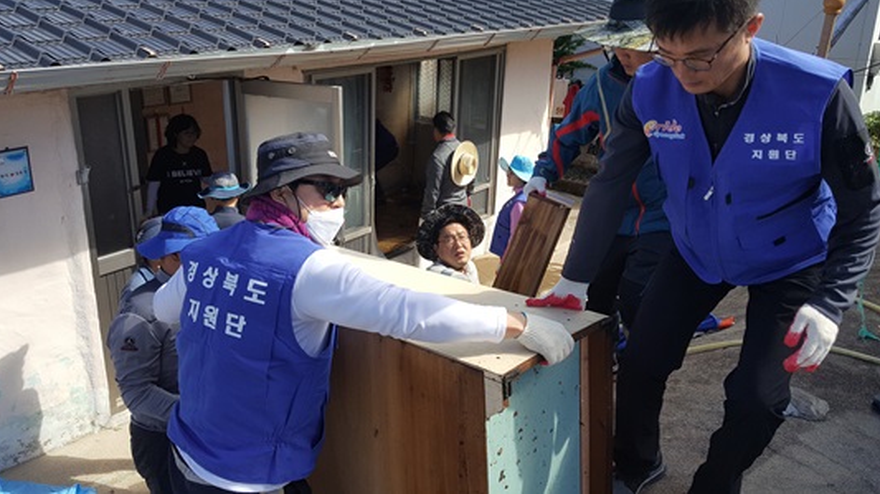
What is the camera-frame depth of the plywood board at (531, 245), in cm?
275.6
